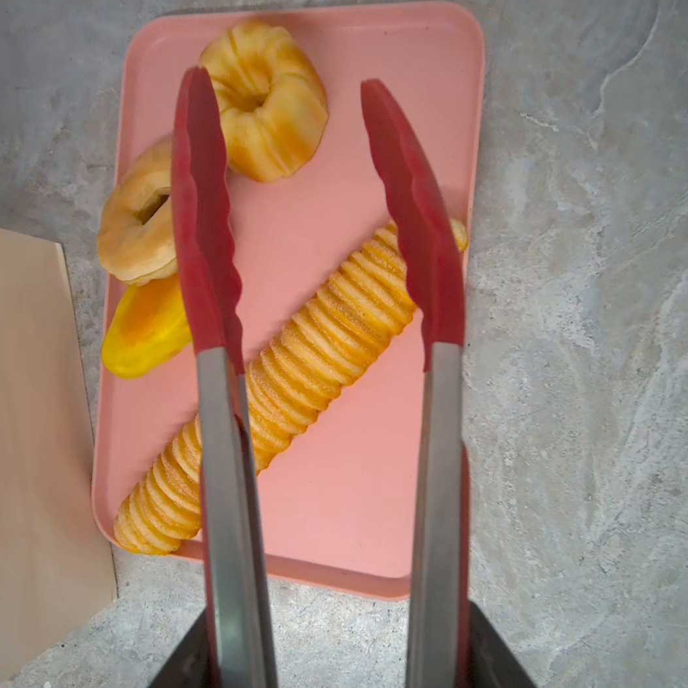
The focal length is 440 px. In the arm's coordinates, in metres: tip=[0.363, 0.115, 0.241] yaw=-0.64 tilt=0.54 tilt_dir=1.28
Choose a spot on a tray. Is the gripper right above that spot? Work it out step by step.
Tray: pixel (330, 496)
Going straight down, the gripper lands at: (407, 460)
Offset right in the image ≈ -0.055 m
Offset up in the image ≈ -0.026 m
Image right, in the arm's axes = (cos(yaw), sin(yaw)) = (cos(-0.64), sin(-0.64)) = (0.802, -0.597)
Image up, in the arm's axes = (-sin(yaw), cos(yaw)) = (0.597, 0.802)
Move = offset right · image right + offset up · image up = -0.055 · (0.802, -0.597) + (-0.026) · (0.597, 0.802) = (-0.060, 0.012) m
Target = tip + move = (0.363, 0.115) + (-0.060, 0.012) = (0.303, 0.127) m
Distance to move = √((-0.060)² + 0.012²) = 0.061 m
Lined up (within 0.02 m)? 0.061 ≥ 0.02, so no
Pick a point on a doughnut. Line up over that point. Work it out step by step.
Doughnut: pixel (137, 230)
Going straight down, the gripper lands at: (407, 460)
Offset right in the image ≈ -0.173 m
Offset up in the image ≈ 0.144 m
Image right, in the arm's axes = (cos(yaw), sin(yaw)) = (cos(-0.64), sin(-0.64)) = (0.802, -0.597)
Image up, in the arm's axes = (-sin(yaw), cos(yaw)) = (0.597, 0.802)
Move = offset right · image right + offset up · image up = -0.173 · (0.802, -0.597) + 0.144 · (0.597, 0.802) = (-0.053, 0.219) m
Target = tip + move = (0.363, 0.115) + (-0.053, 0.219) = (0.310, 0.334) m
Distance to move = √((-0.053)² + 0.219²) = 0.225 m
Lined up already (within 0.02 m)? 0.225 ≥ 0.02, so no
